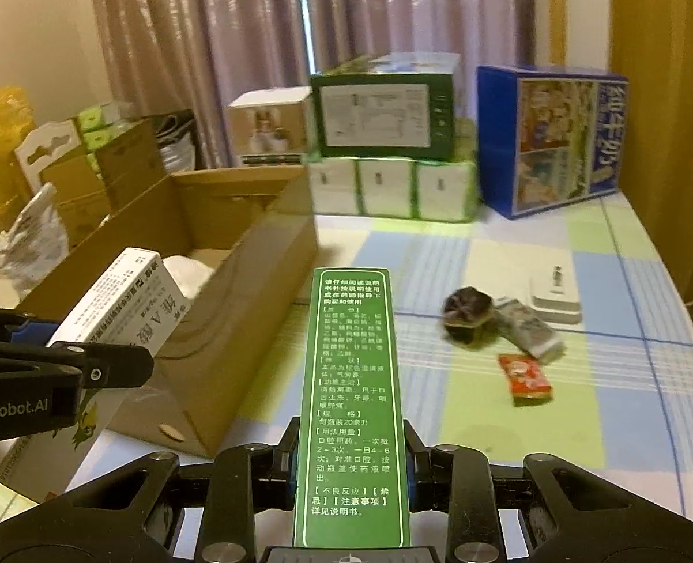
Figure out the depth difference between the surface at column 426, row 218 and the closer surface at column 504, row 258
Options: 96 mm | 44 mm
96 mm
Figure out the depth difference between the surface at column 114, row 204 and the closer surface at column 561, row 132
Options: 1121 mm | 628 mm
628 mm
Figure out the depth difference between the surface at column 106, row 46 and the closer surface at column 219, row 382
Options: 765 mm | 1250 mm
1250 mm
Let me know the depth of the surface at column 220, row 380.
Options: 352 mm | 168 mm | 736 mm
352 mm
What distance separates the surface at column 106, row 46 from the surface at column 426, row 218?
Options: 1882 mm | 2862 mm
1882 mm
